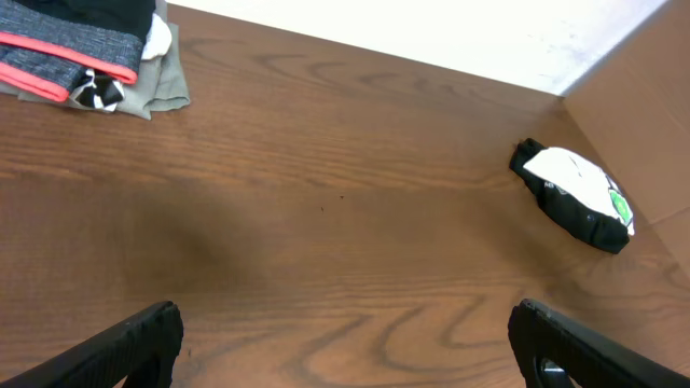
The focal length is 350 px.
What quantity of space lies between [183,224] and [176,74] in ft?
0.668

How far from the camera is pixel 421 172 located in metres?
0.585

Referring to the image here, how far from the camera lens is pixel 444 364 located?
41.4 cm

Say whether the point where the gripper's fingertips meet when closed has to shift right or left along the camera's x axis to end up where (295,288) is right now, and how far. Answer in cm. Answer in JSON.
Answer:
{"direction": "left", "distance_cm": 5.7}

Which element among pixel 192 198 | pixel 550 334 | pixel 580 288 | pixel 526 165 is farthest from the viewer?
pixel 526 165

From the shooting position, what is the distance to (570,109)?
0.997 meters

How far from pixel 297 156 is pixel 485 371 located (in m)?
0.371

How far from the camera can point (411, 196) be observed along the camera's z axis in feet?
1.788

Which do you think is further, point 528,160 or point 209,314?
point 528,160

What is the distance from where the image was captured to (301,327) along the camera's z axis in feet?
1.216

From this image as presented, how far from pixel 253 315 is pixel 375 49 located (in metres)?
0.592

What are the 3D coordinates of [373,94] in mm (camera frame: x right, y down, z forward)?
(48, -186, 649)

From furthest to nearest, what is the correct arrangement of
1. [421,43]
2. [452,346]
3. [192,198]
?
[421,43] → [452,346] → [192,198]

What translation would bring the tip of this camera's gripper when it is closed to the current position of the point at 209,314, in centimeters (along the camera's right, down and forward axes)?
(-13.4, 8.3, 24.6)

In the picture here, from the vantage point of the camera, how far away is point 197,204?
0.397 m

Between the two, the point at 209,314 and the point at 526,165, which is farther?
the point at 526,165

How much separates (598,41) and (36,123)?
1135 millimetres

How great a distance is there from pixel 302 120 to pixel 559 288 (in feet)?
1.631

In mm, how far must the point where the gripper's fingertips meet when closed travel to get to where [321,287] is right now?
319

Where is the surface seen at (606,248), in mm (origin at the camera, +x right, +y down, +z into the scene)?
(493, 103, 661)

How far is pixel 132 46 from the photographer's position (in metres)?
0.358

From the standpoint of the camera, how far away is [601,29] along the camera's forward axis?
84.0cm

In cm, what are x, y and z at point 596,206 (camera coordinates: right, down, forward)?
(46.9, 2.3, 65.3)

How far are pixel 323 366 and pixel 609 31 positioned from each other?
1.014m

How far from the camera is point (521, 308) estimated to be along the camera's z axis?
9.1 cm

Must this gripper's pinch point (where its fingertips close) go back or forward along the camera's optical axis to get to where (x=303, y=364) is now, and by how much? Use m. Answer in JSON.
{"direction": "forward", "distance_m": 0.257}
